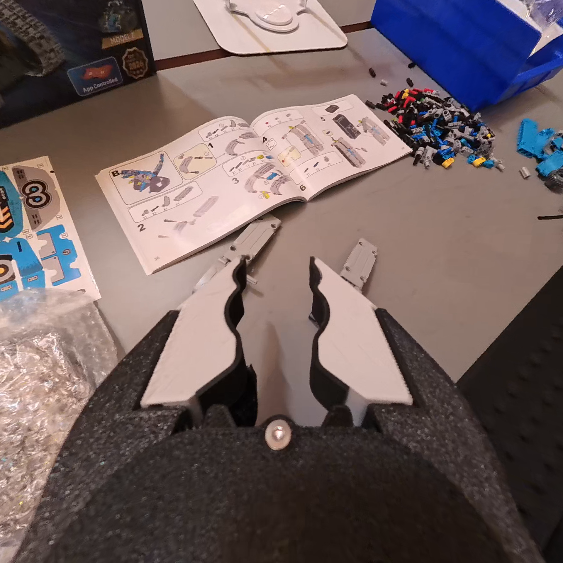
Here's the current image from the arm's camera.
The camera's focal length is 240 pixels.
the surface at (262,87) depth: 32.9 cm
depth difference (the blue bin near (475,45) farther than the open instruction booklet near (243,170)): 9.9 cm
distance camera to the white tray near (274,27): 37.3 cm
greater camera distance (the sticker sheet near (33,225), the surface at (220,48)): the surface at (220,48)
